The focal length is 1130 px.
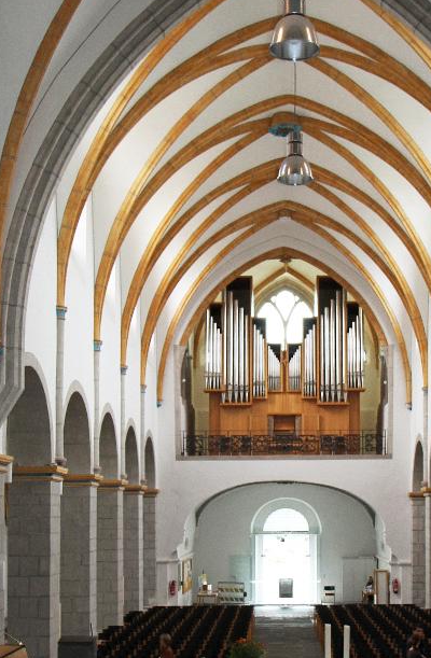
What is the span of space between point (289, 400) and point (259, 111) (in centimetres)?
1393

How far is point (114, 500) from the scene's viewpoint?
2563 centimetres

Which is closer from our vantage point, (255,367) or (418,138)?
(418,138)

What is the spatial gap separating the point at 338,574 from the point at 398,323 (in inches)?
430

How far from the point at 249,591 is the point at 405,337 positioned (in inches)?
473

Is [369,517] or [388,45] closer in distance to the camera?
[388,45]

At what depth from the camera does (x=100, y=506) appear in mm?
25634

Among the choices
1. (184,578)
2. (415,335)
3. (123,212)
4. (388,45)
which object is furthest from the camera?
(184,578)

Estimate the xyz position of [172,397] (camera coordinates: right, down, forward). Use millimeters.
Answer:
(-1287, 2095, 34427)

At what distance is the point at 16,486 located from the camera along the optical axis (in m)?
18.1

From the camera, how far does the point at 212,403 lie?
37.1 m

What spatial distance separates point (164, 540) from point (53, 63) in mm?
20530

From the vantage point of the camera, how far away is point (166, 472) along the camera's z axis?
3406cm

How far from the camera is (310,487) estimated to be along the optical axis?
131 feet

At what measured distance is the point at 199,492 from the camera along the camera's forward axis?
34.2 m

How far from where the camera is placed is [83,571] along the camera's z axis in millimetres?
21038

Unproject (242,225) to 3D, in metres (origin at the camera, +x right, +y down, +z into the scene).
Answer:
(0.78, -2.90, 32.02)

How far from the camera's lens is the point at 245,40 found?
20.7 m

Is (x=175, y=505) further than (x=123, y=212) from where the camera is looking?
Yes

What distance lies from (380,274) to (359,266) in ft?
2.60

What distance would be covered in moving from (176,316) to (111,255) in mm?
11092

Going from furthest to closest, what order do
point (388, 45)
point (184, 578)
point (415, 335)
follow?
point (184, 578)
point (415, 335)
point (388, 45)

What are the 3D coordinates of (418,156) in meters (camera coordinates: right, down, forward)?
(4.02, -3.41, 22.49)
